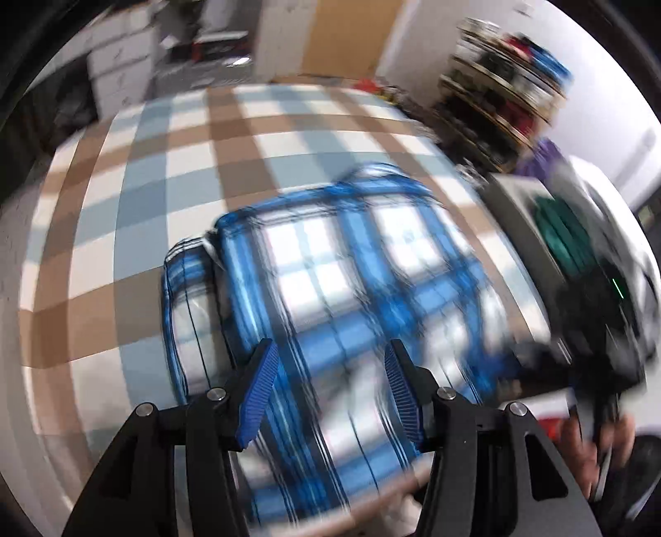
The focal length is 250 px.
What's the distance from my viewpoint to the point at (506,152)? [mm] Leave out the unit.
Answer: 975
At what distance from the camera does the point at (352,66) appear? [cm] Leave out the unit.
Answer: 151.1
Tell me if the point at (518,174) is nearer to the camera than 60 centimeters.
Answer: No
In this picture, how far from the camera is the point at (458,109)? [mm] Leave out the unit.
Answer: 1121
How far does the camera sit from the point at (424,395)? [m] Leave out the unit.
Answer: 0.080
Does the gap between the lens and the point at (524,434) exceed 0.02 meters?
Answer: Yes
